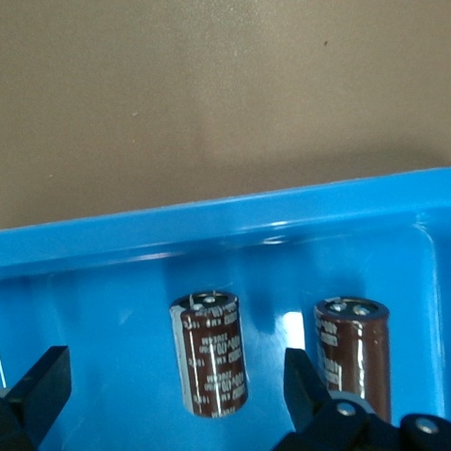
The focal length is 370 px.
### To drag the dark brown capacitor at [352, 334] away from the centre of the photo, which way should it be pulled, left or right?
Right.

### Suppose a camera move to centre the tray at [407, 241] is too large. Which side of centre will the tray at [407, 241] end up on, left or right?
Left.

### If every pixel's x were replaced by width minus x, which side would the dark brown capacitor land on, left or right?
Left.

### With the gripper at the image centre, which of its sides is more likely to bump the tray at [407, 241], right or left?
Right.

